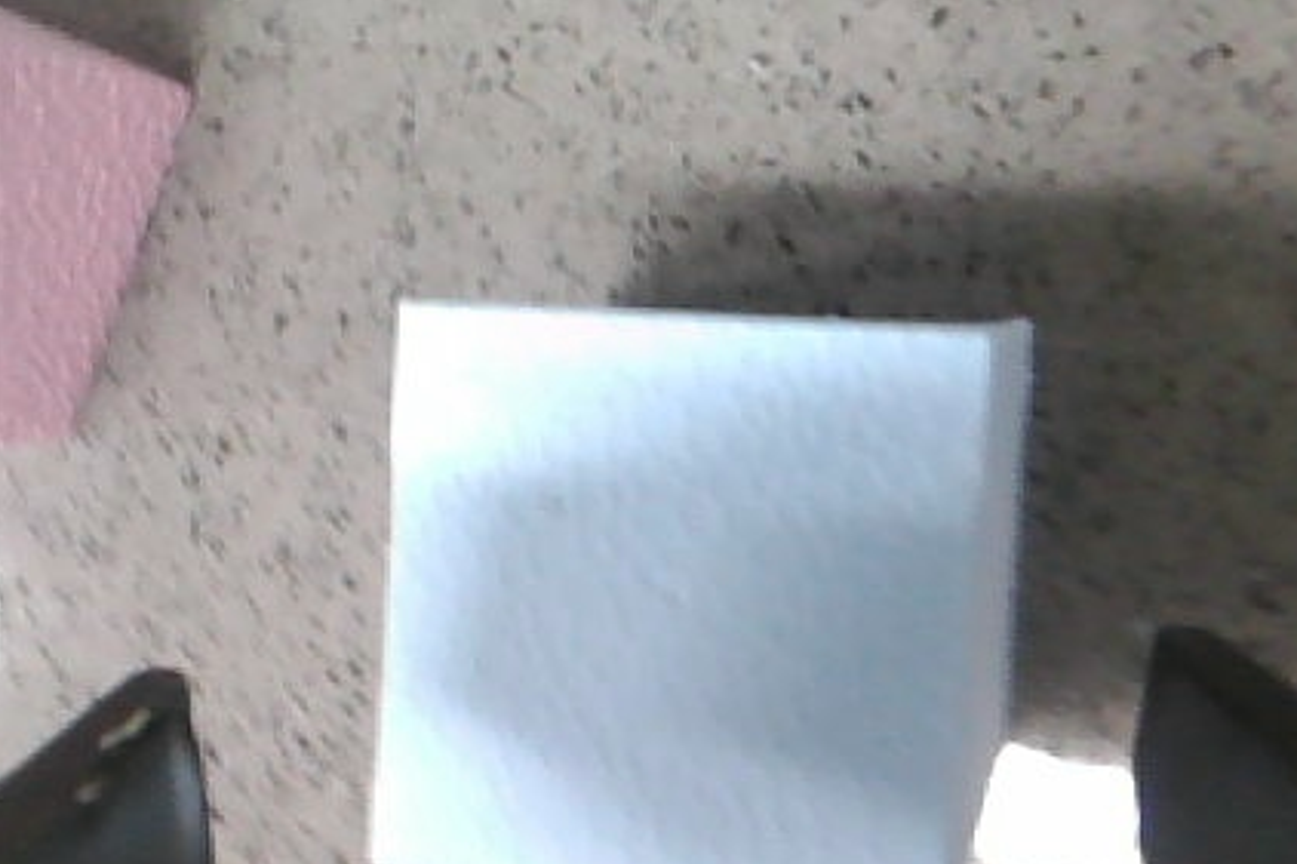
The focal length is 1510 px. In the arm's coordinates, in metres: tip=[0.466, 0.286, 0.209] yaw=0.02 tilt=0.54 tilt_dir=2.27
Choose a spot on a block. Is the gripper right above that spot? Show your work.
Block: at (705, 554)
Going straight down, the gripper lands at: (793, 707)
Offset right in the image ~ -0.008 m
Offset up in the image ~ 0.014 m
Image right, in the arm's axes = (cos(yaw), sin(yaw)) = (cos(0.02), sin(0.02)) = (1.000, 0.020)
Image up, in the arm's axes = (-sin(yaw), cos(yaw)) = (-0.020, 1.000)
Move = offset right * image right + offset up * image up = -0.008 * (1.000, 0.020) + 0.014 * (-0.020, 1.000) = (-0.008, 0.014) m
Target = tip + move = (0.466, 0.286) + (-0.008, 0.014) = (0.458, 0.300) m
Length of the move = sqrt((-0.008)**2 + 0.014**2) = 0.016 m
Lined up (within 0.02 m)? 0.016 < 0.02, so yes
